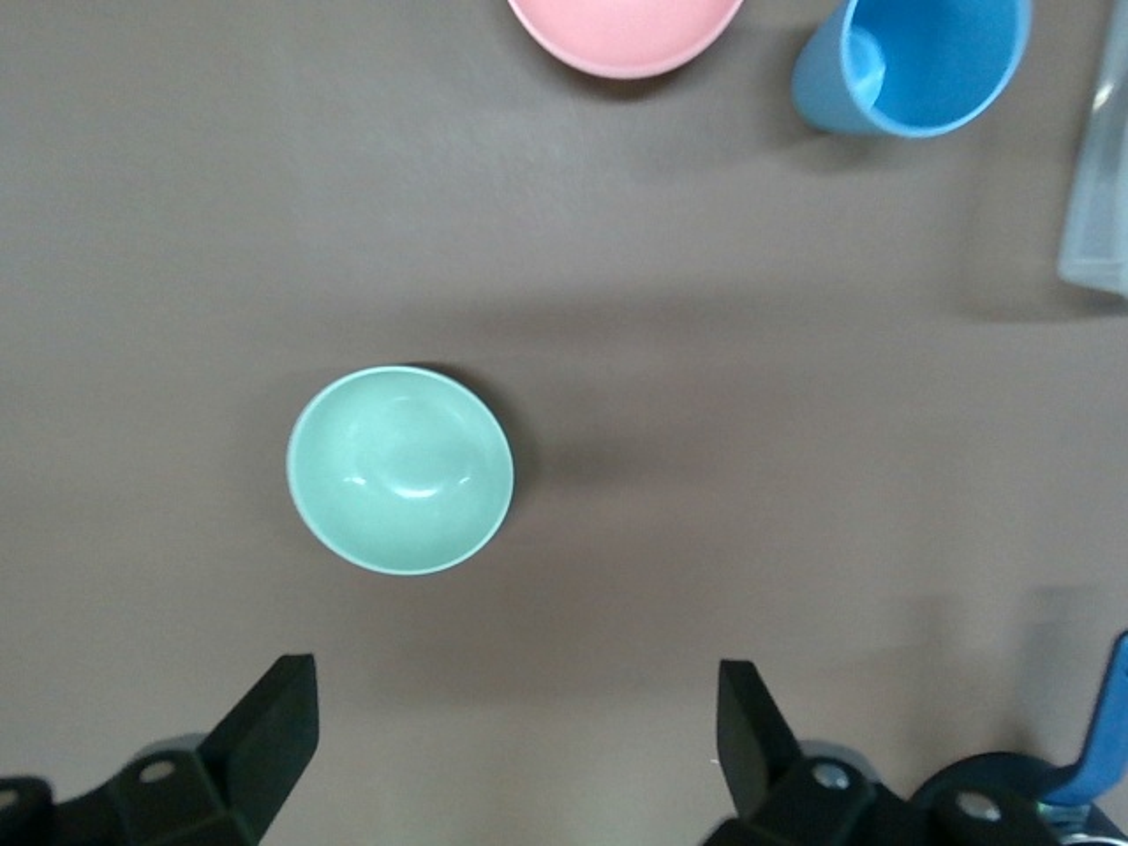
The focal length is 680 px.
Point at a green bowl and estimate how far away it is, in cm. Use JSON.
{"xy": [397, 457], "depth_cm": 45.8}
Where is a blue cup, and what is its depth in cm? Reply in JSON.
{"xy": [910, 69], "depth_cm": 37.6}
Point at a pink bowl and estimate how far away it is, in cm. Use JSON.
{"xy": [621, 39], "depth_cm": 37.6}
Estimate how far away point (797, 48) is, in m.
0.40
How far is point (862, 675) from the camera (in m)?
0.53
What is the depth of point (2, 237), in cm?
41.3
